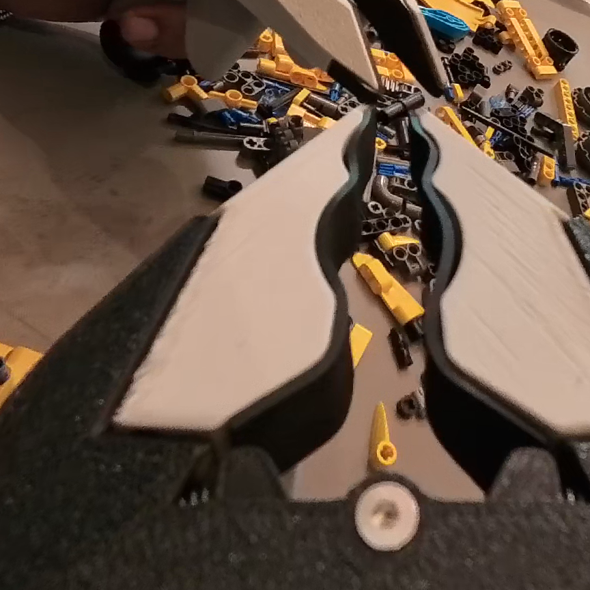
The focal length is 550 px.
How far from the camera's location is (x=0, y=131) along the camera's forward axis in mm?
233

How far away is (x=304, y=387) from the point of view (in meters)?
0.073

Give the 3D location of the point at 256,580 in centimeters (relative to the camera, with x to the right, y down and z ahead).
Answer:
(-0.2, 2.4, 5.6)

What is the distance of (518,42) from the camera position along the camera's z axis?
0.374 metres

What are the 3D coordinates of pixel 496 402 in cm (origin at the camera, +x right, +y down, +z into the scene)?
(2.5, 1.3, 6.9)

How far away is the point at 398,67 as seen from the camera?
32.0 centimetres

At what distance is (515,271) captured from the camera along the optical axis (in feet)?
0.266

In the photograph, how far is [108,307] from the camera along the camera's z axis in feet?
0.288

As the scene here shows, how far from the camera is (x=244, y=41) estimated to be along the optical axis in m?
0.160

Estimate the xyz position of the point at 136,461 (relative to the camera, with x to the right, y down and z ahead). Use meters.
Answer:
(-0.016, 0.017, 0.070)

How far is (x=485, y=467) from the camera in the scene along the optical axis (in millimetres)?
78

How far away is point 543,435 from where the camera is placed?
0.213ft
